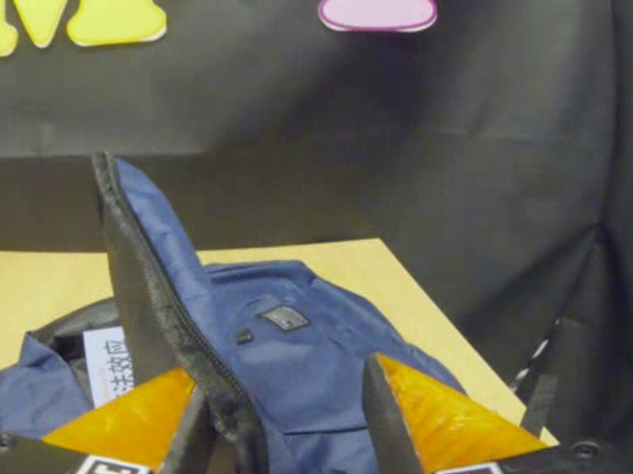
What's the range from the camera to point (584, 260)? Don't use digits.
seventy-two centimetres

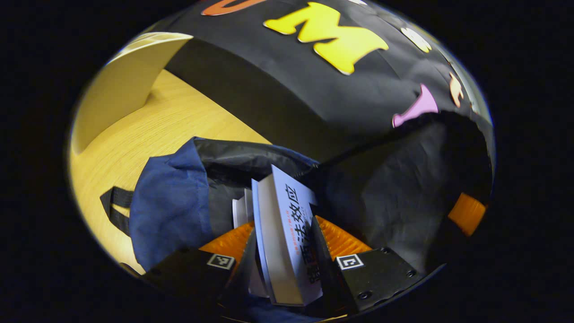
What's the range from the camera to point (302, 146)? Don't use digits.
forty-seven centimetres

